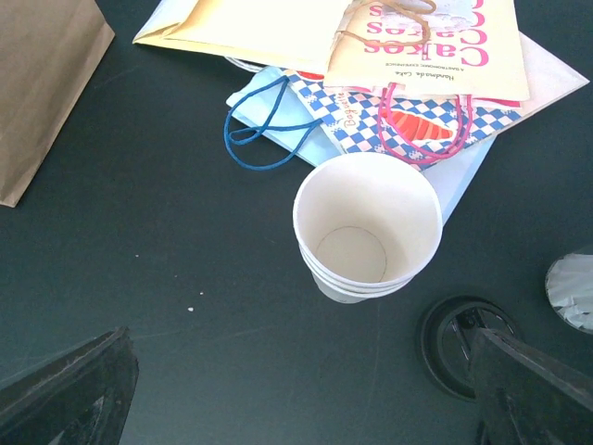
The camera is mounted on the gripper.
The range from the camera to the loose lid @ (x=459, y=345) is 11.6 inches.
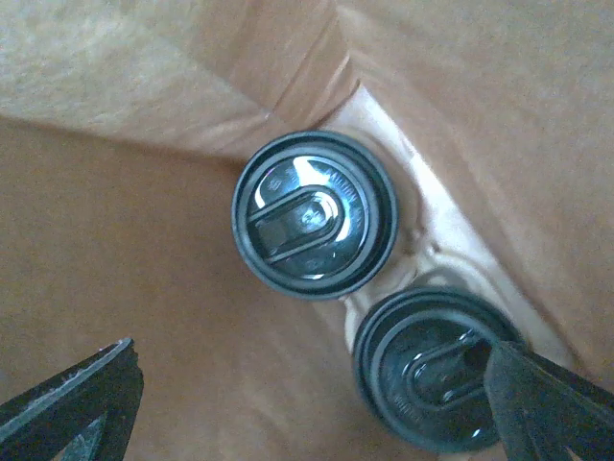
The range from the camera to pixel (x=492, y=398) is 3.6 inches.
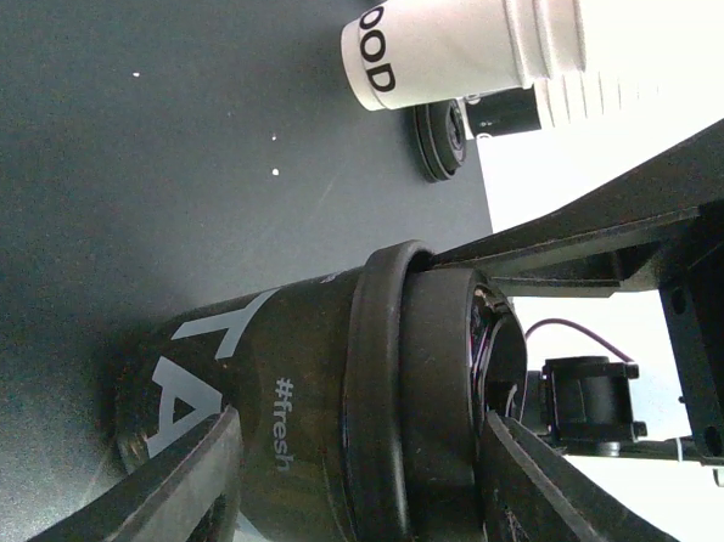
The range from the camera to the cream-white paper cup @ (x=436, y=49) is 11.3 inches.
